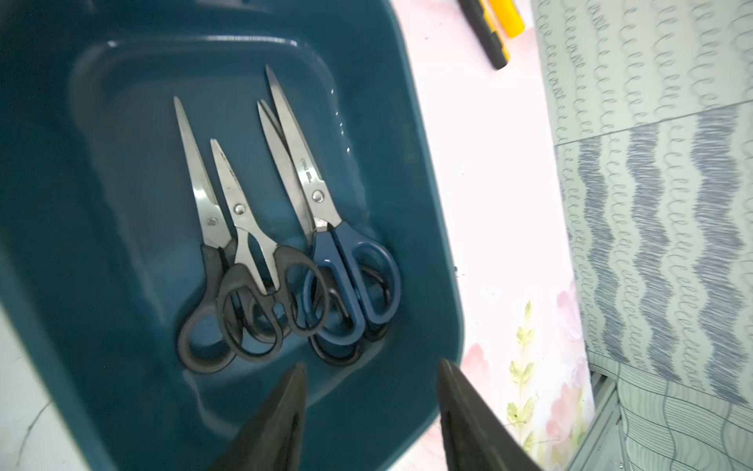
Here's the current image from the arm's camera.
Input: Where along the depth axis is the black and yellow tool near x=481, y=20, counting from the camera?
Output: 245 mm.
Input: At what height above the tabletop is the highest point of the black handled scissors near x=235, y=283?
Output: 19 mm.
